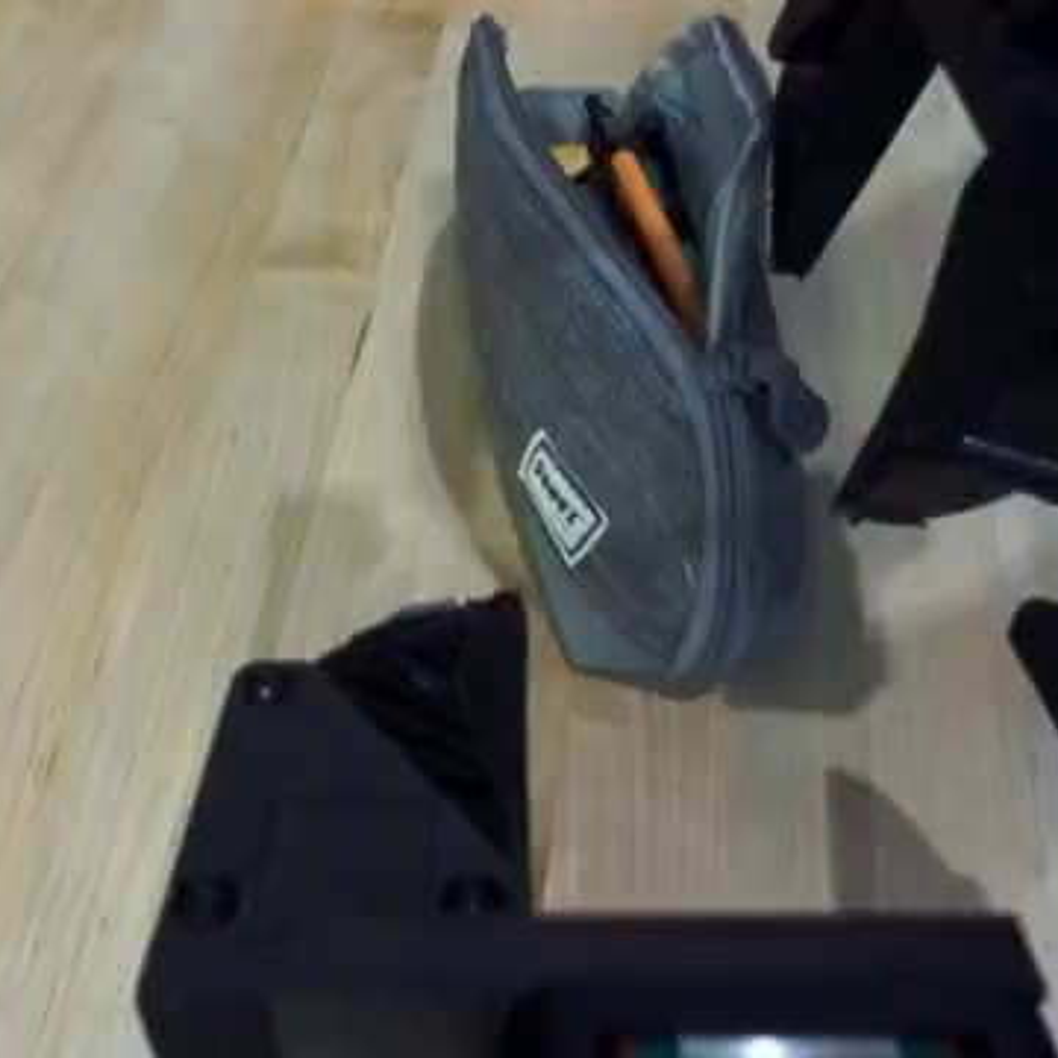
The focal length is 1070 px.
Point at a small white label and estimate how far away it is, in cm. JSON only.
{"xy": [571, 512], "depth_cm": 30.9}
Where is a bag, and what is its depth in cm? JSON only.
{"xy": [653, 430], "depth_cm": 28.1}
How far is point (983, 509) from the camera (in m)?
0.364
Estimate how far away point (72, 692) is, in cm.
32.1
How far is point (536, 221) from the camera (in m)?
0.298
